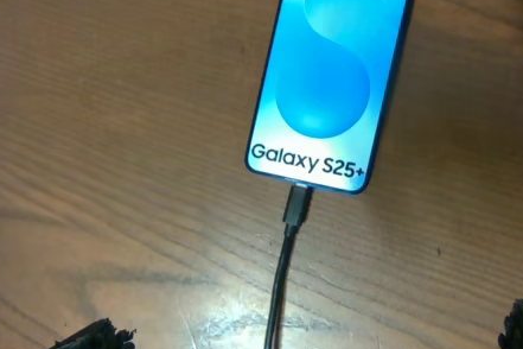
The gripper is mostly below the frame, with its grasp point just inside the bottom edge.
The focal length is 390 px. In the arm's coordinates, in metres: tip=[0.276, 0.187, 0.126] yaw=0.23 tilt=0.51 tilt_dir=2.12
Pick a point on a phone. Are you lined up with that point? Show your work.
Phone: at (339, 33)
Spot straight below the gripper: (342, 277)
Offset right in the image ≈ 0.001 m
Offset up in the image ≈ 0.141 m
Image right, in the arm's axes = (cos(yaw), sin(yaw)) = (cos(0.23), sin(0.23)) = (0.974, 0.228)
Image up, in the arm's axes = (-sin(yaw), cos(yaw)) = (-0.228, 0.974)
Move = offset right × image right + offset up × image up = 0.001 × (0.974, 0.228) + 0.141 × (-0.228, 0.974) = (-0.031, 0.138) m
New position = tip + move = (0.276, 0.187) + (-0.031, 0.138) = (0.245, 0.325) m
Length of the move = √((-0.031)² + 0.138²) = 0.141 m
Lined up (within 0.02 m)? 0.141 ≥ 0.02, so no
